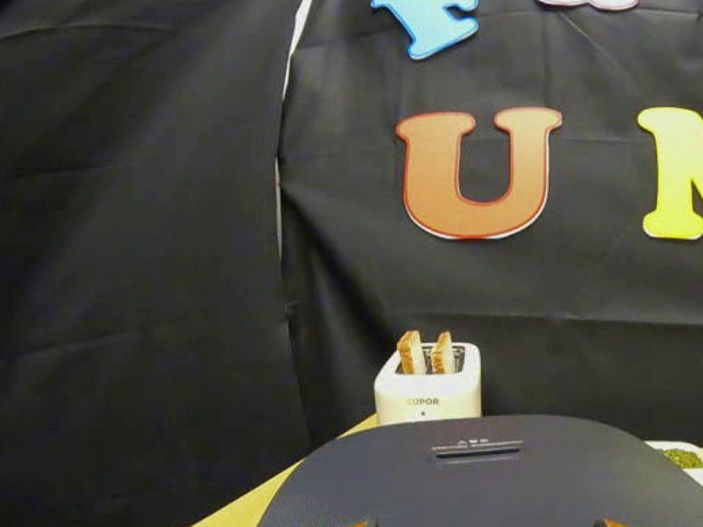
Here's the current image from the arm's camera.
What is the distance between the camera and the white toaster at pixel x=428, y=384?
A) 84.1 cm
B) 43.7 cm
B)
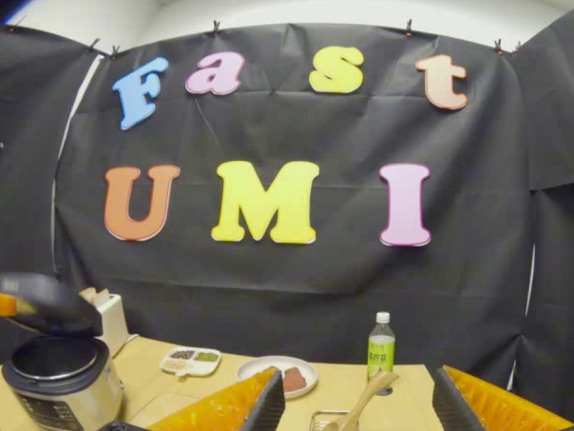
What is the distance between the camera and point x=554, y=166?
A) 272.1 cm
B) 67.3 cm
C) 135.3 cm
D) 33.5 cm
B)
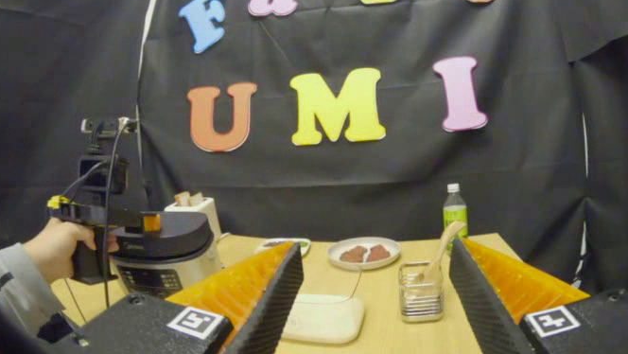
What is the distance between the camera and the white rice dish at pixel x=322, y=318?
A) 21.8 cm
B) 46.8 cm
B)
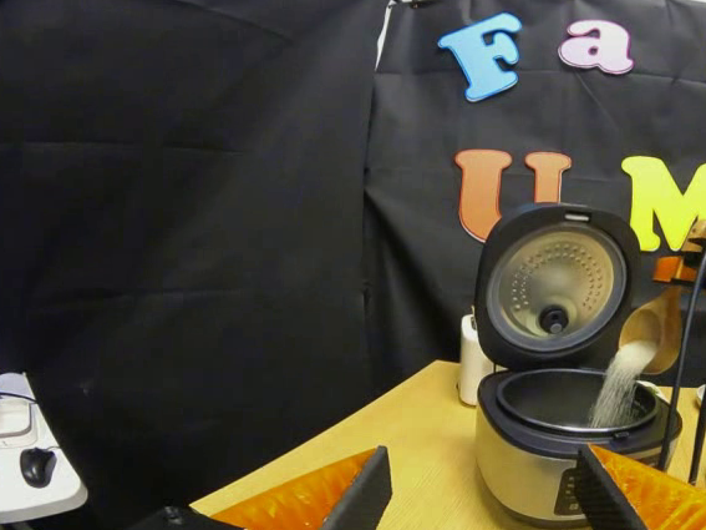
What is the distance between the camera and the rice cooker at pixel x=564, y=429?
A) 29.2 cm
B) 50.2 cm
A)
